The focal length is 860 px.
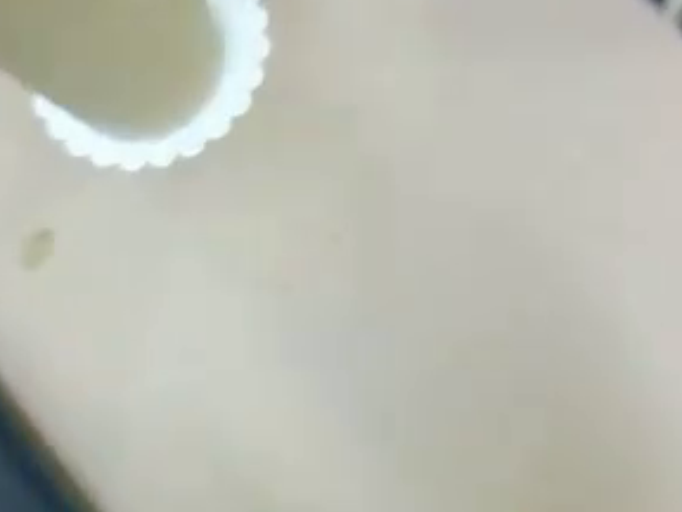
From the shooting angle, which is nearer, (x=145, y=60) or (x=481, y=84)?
(x=145, y=60)

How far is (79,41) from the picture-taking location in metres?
0.215

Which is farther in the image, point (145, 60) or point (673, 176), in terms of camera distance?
point (673, 176)

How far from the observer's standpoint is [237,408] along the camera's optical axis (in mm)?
295

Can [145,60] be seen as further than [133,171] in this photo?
No

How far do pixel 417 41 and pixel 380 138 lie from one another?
0.040 m

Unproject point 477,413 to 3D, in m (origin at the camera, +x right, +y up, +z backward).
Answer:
(0.047, -0.052, -0.285)

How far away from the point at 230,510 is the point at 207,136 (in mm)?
136

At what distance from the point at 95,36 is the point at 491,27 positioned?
153mm

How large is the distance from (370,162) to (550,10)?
0.090 m

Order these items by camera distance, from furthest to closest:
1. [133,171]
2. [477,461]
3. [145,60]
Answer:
[133,171] > [477,461] > [145,60]

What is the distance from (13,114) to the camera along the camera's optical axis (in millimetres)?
325

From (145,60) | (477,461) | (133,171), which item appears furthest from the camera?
(133,171)

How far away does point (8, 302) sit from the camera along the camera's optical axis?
31.1 cm

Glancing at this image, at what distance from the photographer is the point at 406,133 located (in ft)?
1.000

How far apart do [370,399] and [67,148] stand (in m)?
0.150

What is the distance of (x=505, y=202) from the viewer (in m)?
0.296

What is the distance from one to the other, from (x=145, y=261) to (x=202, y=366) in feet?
0.145

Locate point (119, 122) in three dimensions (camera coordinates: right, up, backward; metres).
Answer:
(-0.075, 0.047, -0.288)

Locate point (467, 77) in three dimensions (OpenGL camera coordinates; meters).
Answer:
(0.047, 0.065, -0.306)

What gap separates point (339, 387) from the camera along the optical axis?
0.292m

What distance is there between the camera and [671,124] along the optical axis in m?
0.295

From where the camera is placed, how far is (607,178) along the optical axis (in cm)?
29.4
